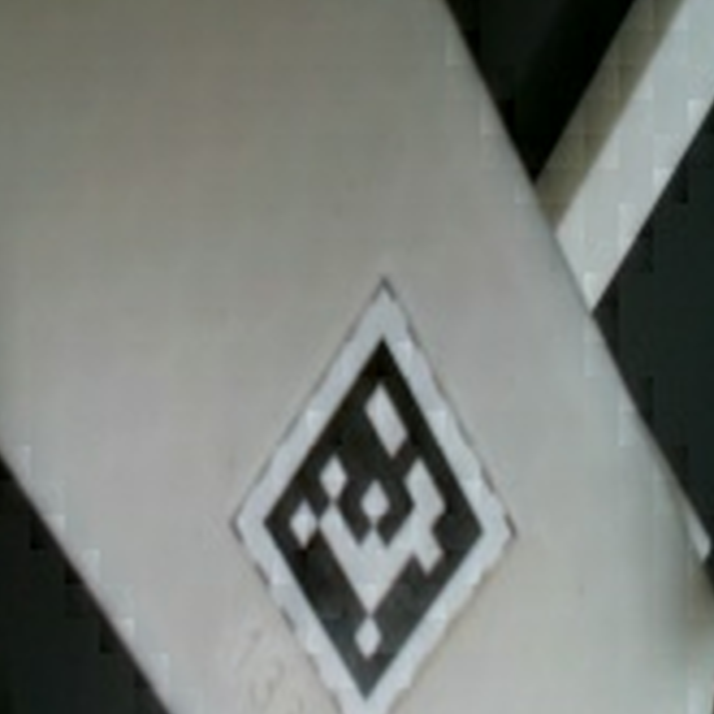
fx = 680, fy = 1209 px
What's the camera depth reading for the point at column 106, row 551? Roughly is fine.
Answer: 8 centimetres.
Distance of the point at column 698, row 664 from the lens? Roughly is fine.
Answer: 9 centimetres.
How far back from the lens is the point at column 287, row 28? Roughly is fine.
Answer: 7 centimetres.
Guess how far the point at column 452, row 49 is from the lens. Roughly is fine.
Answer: 8 centimetres.
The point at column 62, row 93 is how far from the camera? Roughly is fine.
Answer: 7 centimetres.
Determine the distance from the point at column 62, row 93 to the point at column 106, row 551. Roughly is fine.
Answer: 3 centimetres.
